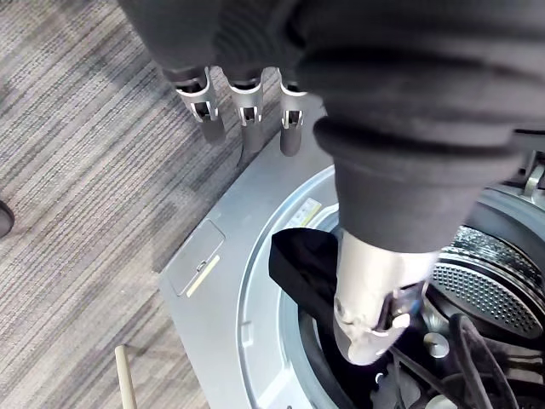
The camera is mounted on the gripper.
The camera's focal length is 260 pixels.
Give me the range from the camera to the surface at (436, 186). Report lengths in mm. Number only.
54
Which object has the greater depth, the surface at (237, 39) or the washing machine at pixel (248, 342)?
washing machine at pixel (248, 342)
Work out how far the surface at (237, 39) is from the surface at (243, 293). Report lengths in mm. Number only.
383
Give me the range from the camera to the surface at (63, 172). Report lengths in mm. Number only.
417
